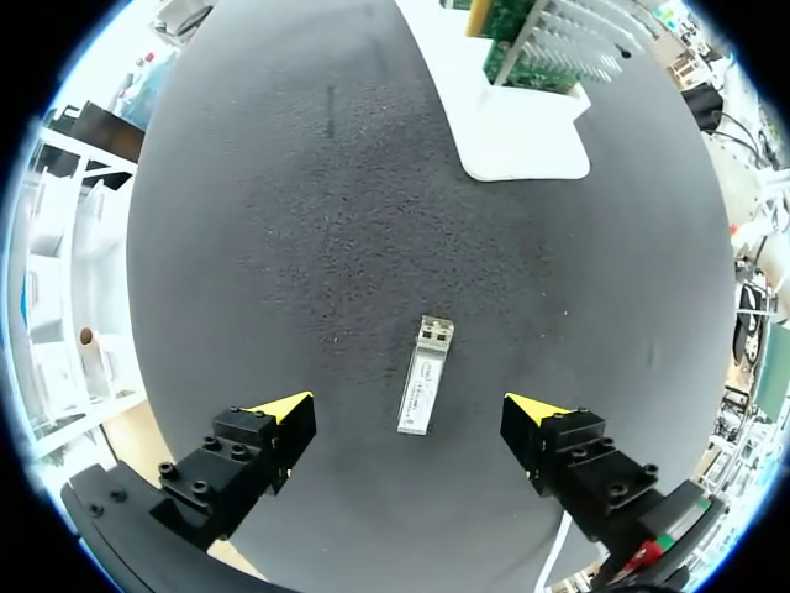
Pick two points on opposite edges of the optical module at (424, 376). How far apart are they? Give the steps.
True span ≈ 1.4 cm
Endpoints: (408, 372), (439, 380)
Span in the image = sqrt((439 - 408)^2 + (380 - 372)^2) = 32 px
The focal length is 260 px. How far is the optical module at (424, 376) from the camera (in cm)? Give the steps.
Distance = focal length * true span / span in the image = 260 * 1.4 / 32 = 11.4 cm
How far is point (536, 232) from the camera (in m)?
0.116
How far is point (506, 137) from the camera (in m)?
0.109
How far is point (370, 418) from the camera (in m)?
0.118
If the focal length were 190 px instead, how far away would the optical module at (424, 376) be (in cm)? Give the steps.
Distance = focal length * true span / span in the image = 190 * 1.4 / 32 = 8.3 cm
